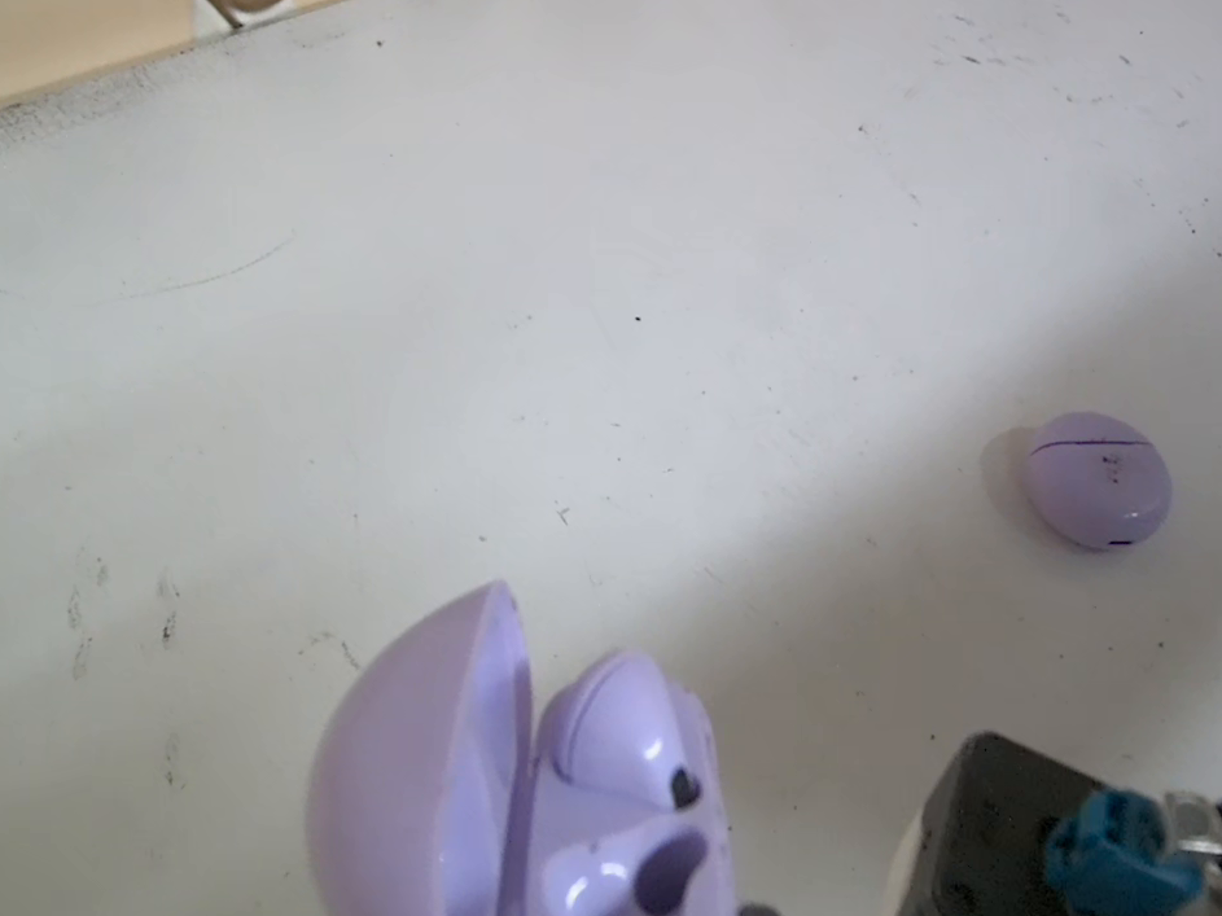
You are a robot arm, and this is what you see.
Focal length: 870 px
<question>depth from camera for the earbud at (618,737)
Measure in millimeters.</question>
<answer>92 mm or so.</answer>
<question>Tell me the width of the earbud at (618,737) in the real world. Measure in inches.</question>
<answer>I'd put it at 0.5 in.</answer>
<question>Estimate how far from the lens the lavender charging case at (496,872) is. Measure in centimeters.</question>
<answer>8.1 cm.</answer>
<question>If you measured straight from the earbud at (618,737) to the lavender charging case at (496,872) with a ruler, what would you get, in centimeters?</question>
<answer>1.8 cm or so.</answer>
